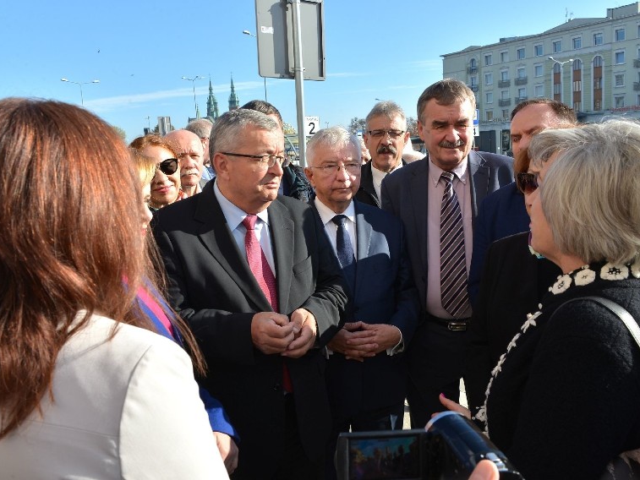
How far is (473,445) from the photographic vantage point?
107 cm

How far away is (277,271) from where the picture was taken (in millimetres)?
2580

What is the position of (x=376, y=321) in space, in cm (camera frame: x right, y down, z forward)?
(31, 45, 301)

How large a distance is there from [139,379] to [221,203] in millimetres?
1707

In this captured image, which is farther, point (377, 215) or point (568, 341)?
point (377, 215)

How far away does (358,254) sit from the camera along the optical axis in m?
3.06

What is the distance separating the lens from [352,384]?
2918 millimetres

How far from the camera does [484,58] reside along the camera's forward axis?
73030mm

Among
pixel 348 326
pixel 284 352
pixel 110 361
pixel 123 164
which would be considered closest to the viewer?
pixel 110 361

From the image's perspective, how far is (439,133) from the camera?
3.40m

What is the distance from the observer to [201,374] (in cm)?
242

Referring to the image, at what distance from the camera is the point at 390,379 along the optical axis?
300cm

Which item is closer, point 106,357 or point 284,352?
point 106,357

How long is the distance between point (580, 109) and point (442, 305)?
72.1 metres

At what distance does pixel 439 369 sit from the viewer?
3171mm

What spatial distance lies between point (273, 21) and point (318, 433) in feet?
13.1

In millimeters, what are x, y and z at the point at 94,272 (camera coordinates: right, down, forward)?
(-466, 67, 1129)

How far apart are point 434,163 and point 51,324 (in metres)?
2.76

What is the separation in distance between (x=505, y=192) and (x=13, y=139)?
2419 mm

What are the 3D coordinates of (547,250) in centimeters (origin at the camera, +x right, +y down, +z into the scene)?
(72, 3, 172)

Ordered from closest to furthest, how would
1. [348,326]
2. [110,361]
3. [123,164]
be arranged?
[110,361] < [123,164] < [348,326]

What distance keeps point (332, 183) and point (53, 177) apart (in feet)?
7.14
